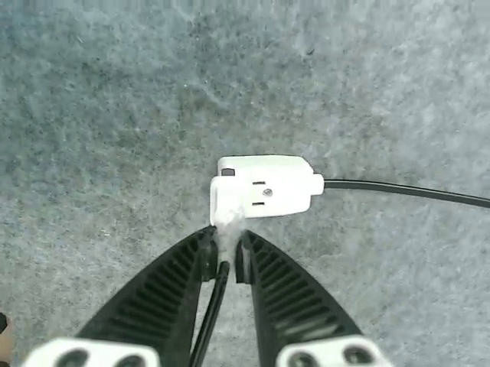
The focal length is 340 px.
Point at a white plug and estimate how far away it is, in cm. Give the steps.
Pixel: (254, 186)
Edges: (260, 155), (269, 216)
Size in pixels = sqrt((269 - 260)^2 + (216 - 155)^2) = 62 px
Actual size ≈ 3.3 cm
Distance = focal length * actual size / size in pixels = 340 * 3.3 / 62 = 18.1 cm
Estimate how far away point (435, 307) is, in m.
0.248
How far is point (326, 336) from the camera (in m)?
0.083
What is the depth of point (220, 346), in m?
0.250
